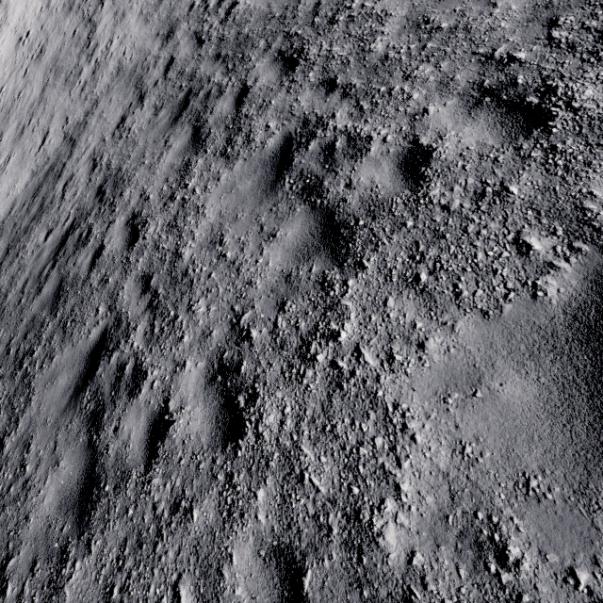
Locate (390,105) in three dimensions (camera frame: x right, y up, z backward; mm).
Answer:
(1125, 2482, -3809)

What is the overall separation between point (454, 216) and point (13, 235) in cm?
1141

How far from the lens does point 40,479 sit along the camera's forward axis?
4012 millimetres

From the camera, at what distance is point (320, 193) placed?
12.3 ft

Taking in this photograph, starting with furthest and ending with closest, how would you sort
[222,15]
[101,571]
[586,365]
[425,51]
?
[222,15]
[425,51]
[101,571]
[586,365]

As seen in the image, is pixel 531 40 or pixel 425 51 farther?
pixel 425 51

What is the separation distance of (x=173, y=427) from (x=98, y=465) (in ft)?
4.01

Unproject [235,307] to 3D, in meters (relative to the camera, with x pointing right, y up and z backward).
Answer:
(-0.80, -0.07, -3.63)

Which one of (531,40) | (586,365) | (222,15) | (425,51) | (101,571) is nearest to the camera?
(586,365)

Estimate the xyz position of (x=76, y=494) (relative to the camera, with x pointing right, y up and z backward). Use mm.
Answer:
(-2681, -2299, -3598)

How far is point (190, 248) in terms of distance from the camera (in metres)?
4.53

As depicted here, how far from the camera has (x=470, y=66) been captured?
136 inches

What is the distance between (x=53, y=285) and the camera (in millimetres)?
6223

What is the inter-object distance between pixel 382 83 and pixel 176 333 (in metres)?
4.30

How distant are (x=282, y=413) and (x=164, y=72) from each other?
9461 mm

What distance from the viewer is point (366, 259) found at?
3.07 meters

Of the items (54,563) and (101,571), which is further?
(54,563)

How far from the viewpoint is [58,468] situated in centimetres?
393

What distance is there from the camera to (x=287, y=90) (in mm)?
5000

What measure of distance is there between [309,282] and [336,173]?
1.51 metres

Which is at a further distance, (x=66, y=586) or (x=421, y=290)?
(x=66, y=586)

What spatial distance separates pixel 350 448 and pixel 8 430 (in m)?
5.71

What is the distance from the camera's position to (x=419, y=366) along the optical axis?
2434 millimetres
